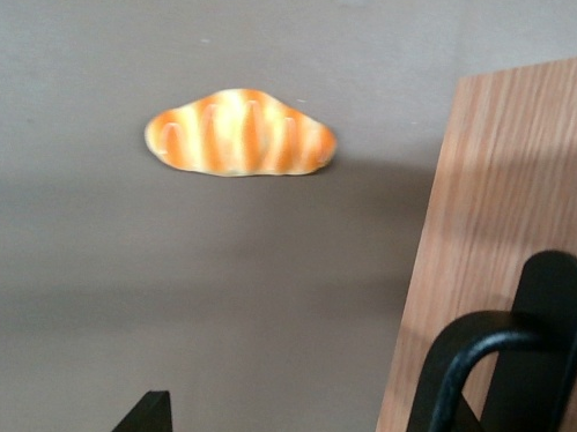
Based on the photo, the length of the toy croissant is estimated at 13.4 cm.
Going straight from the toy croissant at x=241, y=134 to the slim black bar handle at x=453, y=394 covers 23.8 cm.
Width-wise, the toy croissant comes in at 6.1 cm.
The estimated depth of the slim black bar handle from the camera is 12.6 cm.
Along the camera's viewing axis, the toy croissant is 31.1 cm out.
